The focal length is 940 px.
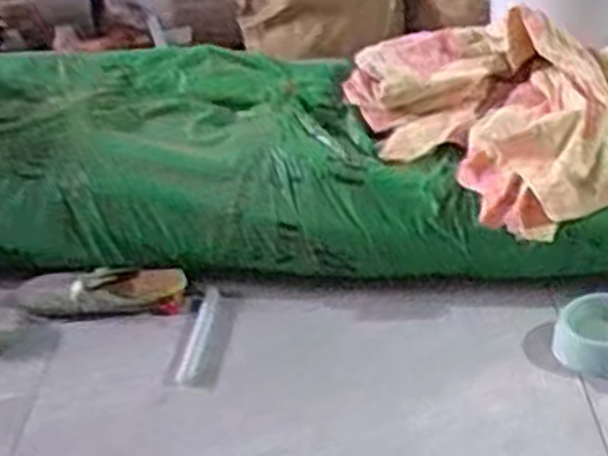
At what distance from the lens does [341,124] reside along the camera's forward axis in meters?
1.585

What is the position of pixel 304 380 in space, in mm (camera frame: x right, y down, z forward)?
(1, 223, 1374)

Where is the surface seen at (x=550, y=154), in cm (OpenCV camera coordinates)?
(38.0, -11.4, 142.0)

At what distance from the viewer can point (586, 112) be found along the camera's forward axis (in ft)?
4.810

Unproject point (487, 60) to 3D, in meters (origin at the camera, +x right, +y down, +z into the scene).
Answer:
(0.311, -0.284, 1.578)

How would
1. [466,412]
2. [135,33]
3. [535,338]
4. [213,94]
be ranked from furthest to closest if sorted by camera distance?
[135,33] → [213,94] → [535,338] → [466,412]

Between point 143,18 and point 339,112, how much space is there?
75.8 cm

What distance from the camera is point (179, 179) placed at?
1492mm

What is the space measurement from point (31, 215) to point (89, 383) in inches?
12.29

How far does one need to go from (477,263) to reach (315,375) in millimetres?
321

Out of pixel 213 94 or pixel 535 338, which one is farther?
pixel 213 94

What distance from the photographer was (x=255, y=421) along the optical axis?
1.301 meters

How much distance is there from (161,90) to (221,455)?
62.6 cm

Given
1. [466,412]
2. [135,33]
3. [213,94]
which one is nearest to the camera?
[466,412]

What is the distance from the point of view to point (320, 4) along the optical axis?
2.169 m

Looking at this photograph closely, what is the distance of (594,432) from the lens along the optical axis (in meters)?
1.228

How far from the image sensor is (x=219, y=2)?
6.972 feet

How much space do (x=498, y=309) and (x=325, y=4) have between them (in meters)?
0.961

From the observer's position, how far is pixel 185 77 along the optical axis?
1.595m

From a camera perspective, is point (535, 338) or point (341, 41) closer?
point (535, 338)

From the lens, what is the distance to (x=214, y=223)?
4.983 feet

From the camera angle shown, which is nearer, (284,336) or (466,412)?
(466,412)

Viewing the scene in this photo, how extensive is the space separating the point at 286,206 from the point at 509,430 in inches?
19.29
